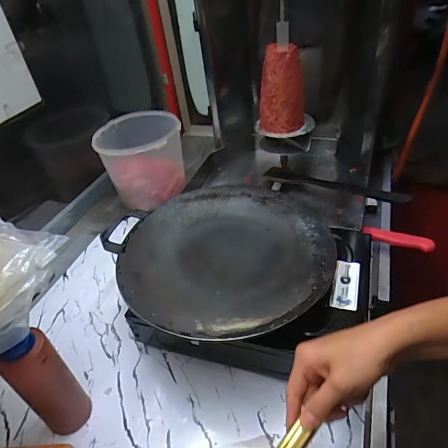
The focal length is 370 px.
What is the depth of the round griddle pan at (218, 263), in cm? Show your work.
Endpoints: (101, 245), (336, 246)
Actual size ≈ 37.1 cm
Size in pixels = √((336 - 101)² + (246 - 245)²) = 235 px
Depth = focal length · actual size / size in pixels = 370 · 37.1 / 235 = 58.4 cm
